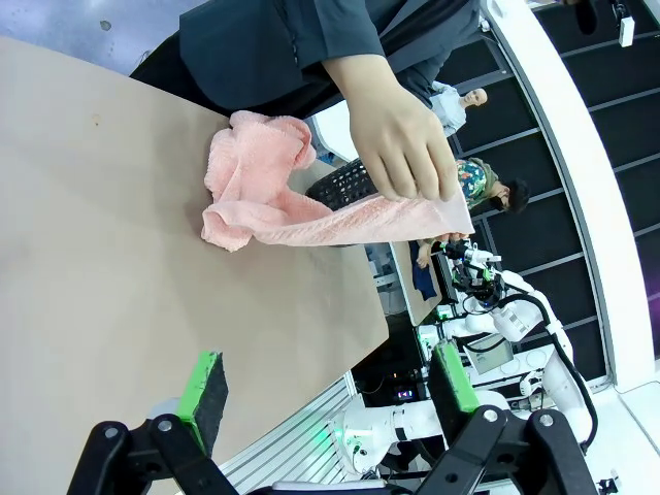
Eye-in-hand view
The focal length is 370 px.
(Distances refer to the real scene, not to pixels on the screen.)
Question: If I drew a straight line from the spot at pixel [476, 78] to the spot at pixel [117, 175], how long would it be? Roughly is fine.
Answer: Roughly 528 centimeters.

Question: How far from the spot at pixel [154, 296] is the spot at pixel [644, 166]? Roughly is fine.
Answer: Roughly 535 centimeters.

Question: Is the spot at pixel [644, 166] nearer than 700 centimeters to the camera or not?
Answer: Yes.

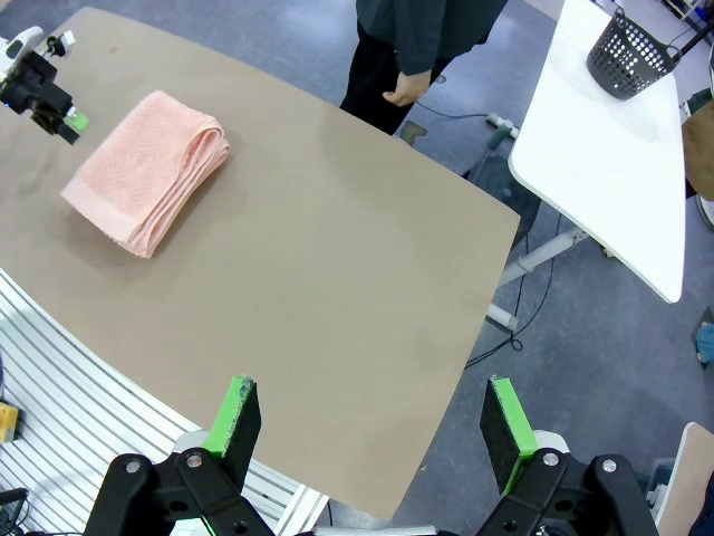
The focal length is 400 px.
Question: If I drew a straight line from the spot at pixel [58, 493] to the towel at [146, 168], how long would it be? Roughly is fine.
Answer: Roughly 65 centimeters.

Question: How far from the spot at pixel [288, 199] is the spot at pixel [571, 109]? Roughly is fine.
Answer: Roughly 78 centimeters.

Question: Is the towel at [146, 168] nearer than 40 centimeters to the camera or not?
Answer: No.

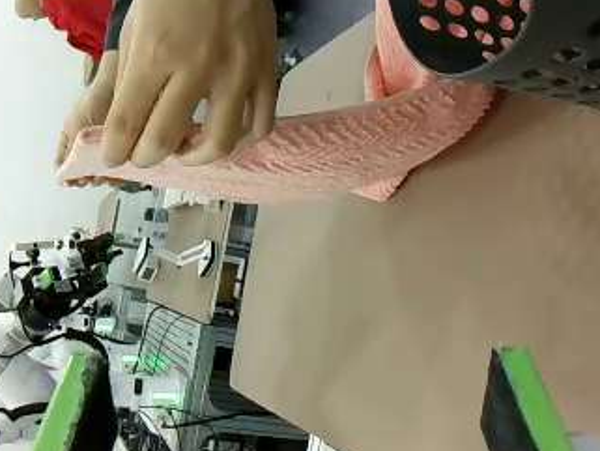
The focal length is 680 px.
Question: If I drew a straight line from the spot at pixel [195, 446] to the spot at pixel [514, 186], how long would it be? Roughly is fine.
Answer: Roughly 166 centimeters.

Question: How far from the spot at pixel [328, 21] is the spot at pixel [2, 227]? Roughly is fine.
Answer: Roughly 248 centimeters.

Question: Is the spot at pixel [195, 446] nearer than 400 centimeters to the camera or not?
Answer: Yes.

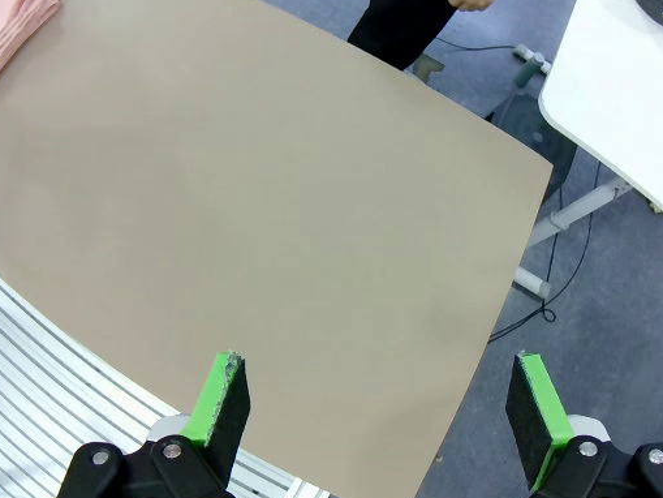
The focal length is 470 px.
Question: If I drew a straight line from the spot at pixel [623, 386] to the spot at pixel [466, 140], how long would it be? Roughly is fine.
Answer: Roughly 139 centimeters.

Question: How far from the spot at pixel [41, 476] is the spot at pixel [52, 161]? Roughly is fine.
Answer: Roughly 51 centimeters.

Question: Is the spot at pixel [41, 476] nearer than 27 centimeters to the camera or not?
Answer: No.

